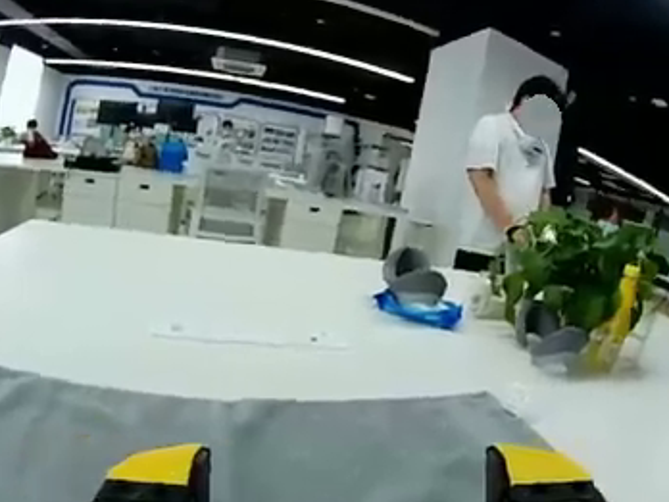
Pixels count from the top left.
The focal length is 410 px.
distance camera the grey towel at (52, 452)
approximately 24.4cm
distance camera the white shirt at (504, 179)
approximately 166.9cm
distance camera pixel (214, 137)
approximately 553.9cm
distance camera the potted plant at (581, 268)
approximately 67.0cm
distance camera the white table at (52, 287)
approximately 55.7cm
